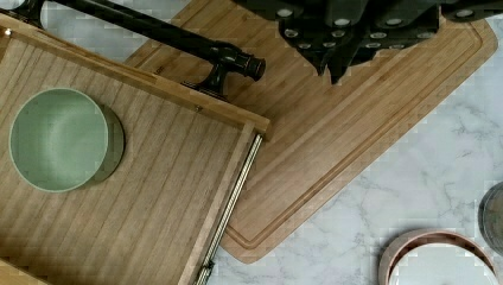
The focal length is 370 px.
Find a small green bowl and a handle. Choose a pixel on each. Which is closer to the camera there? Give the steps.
Small green bowl: pixel (58, 139), depth: about 43.0 cm
Handle: pixel (231, 58), depth: about 37.6 cm
Comparison: 37.6 < 43.0
Answer: handle
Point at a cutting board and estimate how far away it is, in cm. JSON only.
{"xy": [367, 137], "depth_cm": 43.2}
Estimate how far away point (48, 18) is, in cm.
48.1
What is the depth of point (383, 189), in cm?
42.9
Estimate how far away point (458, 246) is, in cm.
36.4
